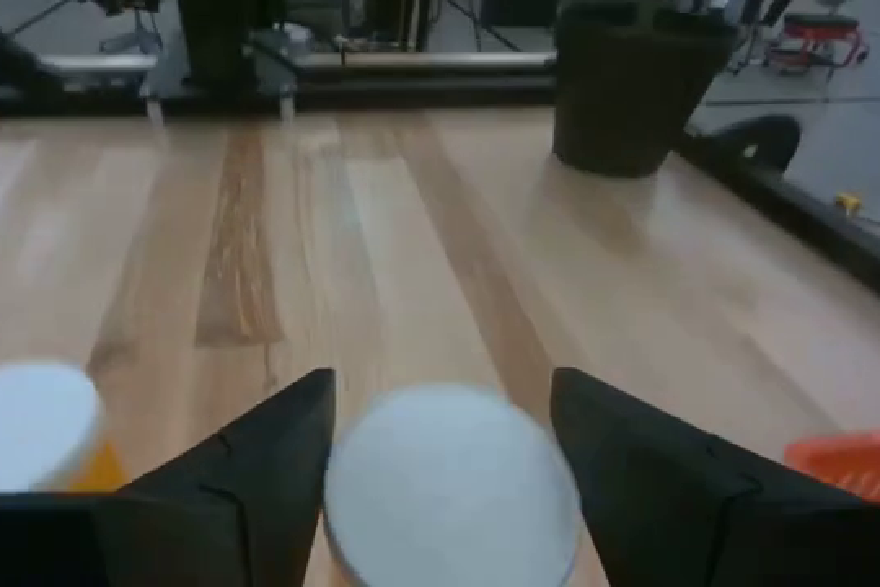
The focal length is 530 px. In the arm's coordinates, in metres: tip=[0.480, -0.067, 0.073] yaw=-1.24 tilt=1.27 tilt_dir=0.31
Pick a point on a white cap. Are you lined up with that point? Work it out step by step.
White cap: pixel (445, 473)
Spot straight below the gripper: (408, 581)
Offset right in the picture ≈ -0.003 m
Offset up in the picture ≈ -0.023 m (as if seen from straight overhead; perspective puts the point's pixel above the landing spot)
Picture right, in the arm's axes = (cos(yaw), sin(yaw)) = (cos(-1.24), sin(-1.24)) = (0.325, -0.946)
Picture up, in the arm's axes = (-sin(yaw), cos(yaw)) = (0.946, 0.325)
Move = offset right × picture right + offset up × picture up = -0.003 × (0.325, -0.946) + (-0.023) × (0.946, 0.325) = (-0.023, -0.005) m
Target = tip + move = (0.480, -0.067) + (-0.023, -0.005) = (0.457, -0.072) m
Length of the move = √((-0.023)² + (-0.005)²) = 0.024 m
Lined up (within 0.02 m)? 0.024 ≥ 0.02, so no
